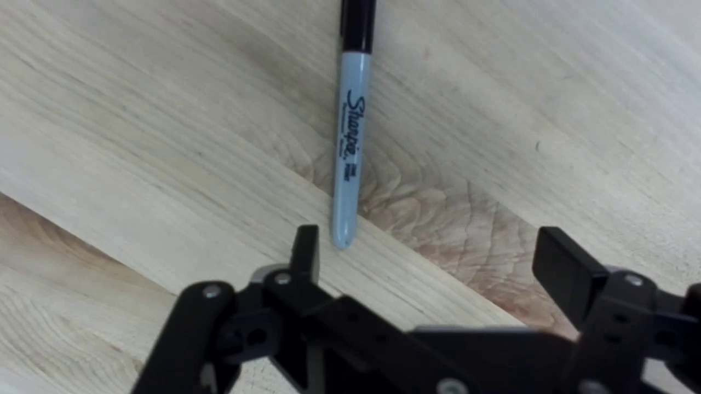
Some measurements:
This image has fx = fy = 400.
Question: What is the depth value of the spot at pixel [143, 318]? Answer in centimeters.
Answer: About 20.2 centimeters.

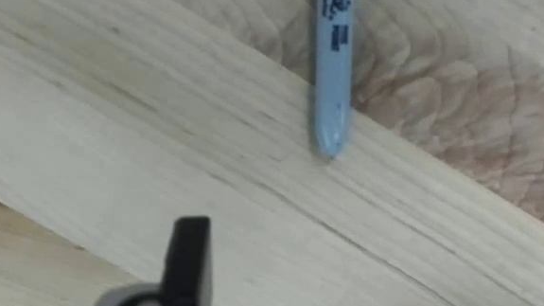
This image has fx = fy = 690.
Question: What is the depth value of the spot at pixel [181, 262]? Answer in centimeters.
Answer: About 13.2 centimeters.

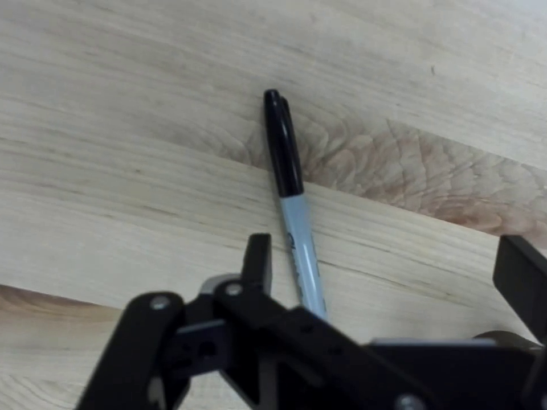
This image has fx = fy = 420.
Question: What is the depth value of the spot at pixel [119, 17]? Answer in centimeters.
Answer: About 19.5 centimeters.

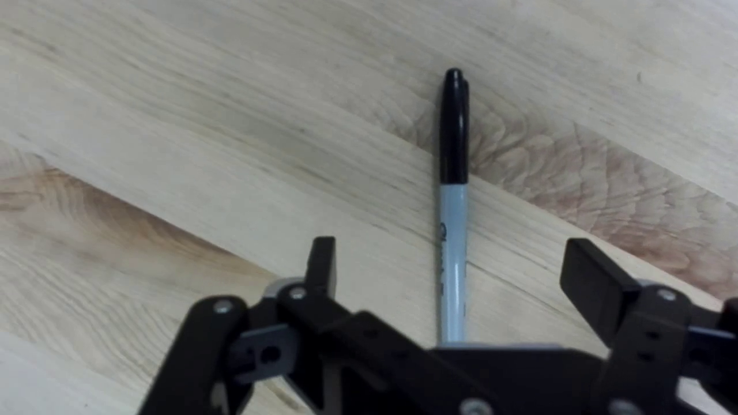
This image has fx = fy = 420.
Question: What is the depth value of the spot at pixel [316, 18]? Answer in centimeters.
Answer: About 19.1 centimeters.

